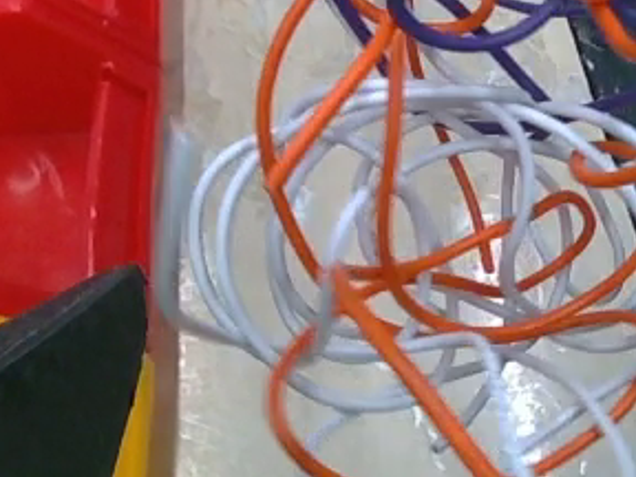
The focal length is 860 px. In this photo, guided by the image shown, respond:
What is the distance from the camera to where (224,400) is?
1.089 ft

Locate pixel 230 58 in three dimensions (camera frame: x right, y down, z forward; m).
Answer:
(-0.040, -0.083, 0.402)

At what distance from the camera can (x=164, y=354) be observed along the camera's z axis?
13.9 centimetres

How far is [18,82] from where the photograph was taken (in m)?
0.35

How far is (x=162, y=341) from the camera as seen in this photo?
137 mm

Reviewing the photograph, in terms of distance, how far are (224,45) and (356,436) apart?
0.19 metres

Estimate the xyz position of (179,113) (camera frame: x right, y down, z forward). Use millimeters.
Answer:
(-60, -56, 389)

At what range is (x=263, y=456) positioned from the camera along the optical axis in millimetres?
322

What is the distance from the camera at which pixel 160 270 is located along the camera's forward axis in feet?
1.12

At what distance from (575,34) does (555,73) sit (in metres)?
0.03

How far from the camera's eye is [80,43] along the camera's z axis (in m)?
0.33

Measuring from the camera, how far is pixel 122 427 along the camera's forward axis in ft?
0.41

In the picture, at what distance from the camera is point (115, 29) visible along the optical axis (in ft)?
1.15

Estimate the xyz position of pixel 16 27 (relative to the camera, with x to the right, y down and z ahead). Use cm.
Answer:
(-10.8, -7.7, 32.4)
